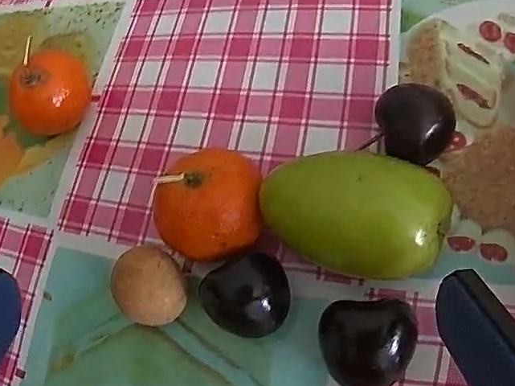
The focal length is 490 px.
Prompt: Which side of the photo is the green mango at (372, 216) on, left or right?
(A) left
(B) right
Response: B

Prompt: Turn this picture through a full turn: is the green mango then on the left or right of it?
(A) left
(B) right
Response: B

Prompt: If this photo were rotated 180 degrees, which would then sit nearer the top edge, the orange at (207, 216) or the dark cherry at (243, 296)?
(A) the dark cherry
(B) the orange
Response: A

